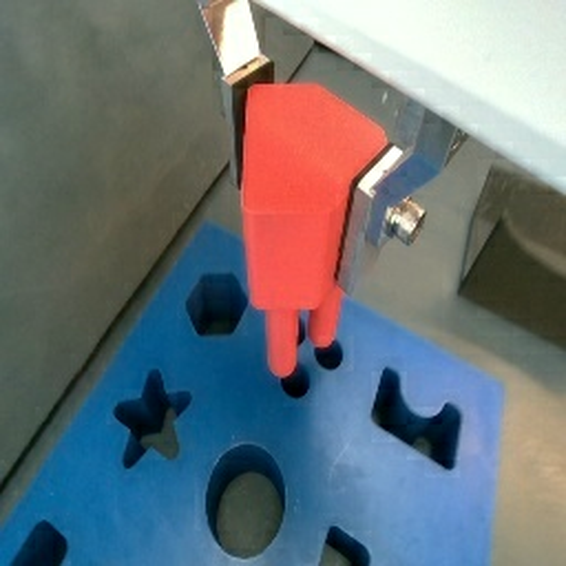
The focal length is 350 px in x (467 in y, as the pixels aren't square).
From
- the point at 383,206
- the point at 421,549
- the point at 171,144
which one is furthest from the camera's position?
the point at 171,144

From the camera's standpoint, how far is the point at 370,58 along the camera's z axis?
77mm

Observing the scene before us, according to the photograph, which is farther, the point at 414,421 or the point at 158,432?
the point at 158,432

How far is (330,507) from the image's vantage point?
188 millimetres

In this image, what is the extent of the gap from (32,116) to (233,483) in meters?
0.237

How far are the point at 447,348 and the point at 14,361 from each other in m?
0.327

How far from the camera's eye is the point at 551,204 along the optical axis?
1.050ft

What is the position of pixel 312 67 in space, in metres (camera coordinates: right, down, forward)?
(0.053, -0.236, 0.497)

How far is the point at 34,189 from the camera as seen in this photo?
0.241 meters

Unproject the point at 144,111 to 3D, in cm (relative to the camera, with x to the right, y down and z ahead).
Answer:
(-11.9, -11.8, 31.1)

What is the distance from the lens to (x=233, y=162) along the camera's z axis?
153 millimetres

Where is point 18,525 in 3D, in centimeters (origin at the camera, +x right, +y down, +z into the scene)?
(-13.5, 9.5, 18.1)

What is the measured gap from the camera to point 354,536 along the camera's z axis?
182 millimetres

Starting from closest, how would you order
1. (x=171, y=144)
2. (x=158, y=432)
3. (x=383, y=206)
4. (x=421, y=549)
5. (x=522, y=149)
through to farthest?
(x=522, y=149)
(x=383, y=206)
(x=421, y=549)
(x=158, y=432)
(x=171, y=144)

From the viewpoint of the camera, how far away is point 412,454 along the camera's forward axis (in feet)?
0.660

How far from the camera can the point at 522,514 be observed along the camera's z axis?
23.3 centimetres

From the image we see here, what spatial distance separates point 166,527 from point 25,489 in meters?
0.123

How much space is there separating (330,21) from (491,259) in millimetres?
257

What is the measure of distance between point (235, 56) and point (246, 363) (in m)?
0.138

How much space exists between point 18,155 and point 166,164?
12.2 centimetres

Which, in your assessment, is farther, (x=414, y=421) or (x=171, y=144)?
(x=171, y=144)

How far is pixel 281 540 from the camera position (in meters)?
0.180

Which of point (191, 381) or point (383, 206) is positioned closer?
point (383, 206)
